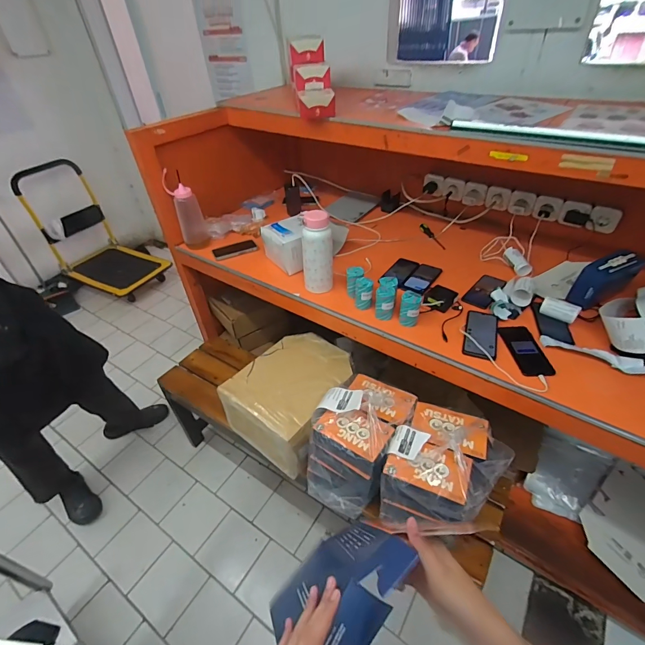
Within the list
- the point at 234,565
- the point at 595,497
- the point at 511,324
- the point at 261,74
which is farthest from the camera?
the point at 261,74

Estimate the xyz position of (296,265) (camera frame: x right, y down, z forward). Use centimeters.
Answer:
(-8.1, -18.0, 114.0)

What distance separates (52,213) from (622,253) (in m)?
2.907

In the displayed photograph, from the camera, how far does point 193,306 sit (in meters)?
1.566

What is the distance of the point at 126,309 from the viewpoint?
236.1 cm

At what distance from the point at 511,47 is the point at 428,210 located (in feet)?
1.809

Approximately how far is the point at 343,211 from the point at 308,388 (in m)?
0.848

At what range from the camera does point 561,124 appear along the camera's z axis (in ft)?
3.337

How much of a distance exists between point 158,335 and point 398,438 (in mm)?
1779

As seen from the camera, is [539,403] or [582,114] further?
[582,114]

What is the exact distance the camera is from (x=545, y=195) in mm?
1249

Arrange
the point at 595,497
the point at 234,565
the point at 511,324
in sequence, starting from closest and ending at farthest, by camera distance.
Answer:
1. the point at 511,324
2. the point at 595,497
3. the point at 234,565

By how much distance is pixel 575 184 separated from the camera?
1.201 meters

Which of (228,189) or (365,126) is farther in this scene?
(228,189)

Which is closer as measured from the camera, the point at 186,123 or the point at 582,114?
the point at 582,114

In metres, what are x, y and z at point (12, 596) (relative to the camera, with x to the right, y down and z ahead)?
(-1.017, 0.897, 1.176)

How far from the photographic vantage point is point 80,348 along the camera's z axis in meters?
1.203

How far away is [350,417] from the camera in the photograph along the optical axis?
890 mm

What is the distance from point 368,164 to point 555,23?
714 mm

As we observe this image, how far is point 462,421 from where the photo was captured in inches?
34.07

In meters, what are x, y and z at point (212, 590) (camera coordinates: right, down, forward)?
(-0.366, 0.888, 1.192)

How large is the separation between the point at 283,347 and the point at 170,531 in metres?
0.840

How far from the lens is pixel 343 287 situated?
1095 millimetres
